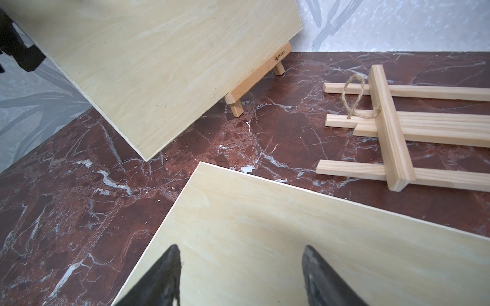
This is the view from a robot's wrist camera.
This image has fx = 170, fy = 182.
<question>Would a 67 cm advance of the TCP along its approach vector fall short of the small easel located at (273, 63)? Write 1 for yes and 0 for no.</question>
<answer>0</answer>
<question>Report the horizontal and vertical correction that brings the gripper in line with the small easel located at (273, 63).</question>
<answer>Right: 6.6 cm and up: 8.6 cm</answer>
<question>How far is the pale slatted easel located at (395, 126) in front of your fingers, counting only the gripper's forward direction?</question>
<answer>13.9 cm</answer>
<question>Sideways move to line up with the pale slatted easel located at (395, 126), please.</question>
<answer>Right: 18.8 cm</answer>
<question>Vertical offset of the pale slatted easel located at (395, 126) w.r.t. gripper axis, tool frame.</question>
<answer>Up: 2.2 cm</answer>
